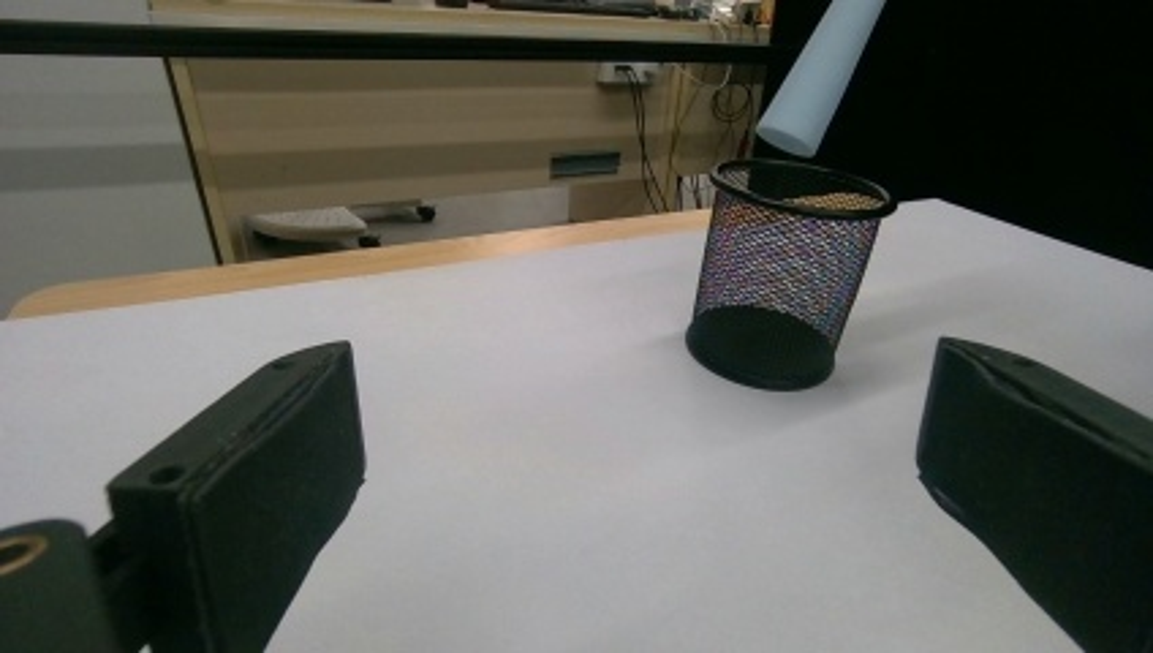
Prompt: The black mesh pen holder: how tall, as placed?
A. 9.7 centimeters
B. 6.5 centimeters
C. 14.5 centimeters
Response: A.

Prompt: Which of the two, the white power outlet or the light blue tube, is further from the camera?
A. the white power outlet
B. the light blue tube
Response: A.

